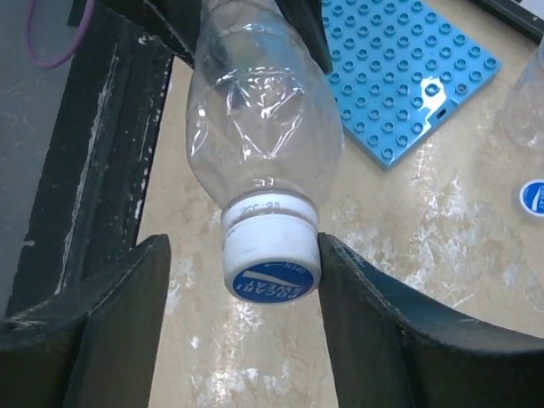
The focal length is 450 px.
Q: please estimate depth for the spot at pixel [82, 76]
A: Maybe 44.5 cm.
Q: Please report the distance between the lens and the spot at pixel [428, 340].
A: Approximately 6.5 cm.
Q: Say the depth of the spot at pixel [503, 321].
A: It's 34.5 cm away.
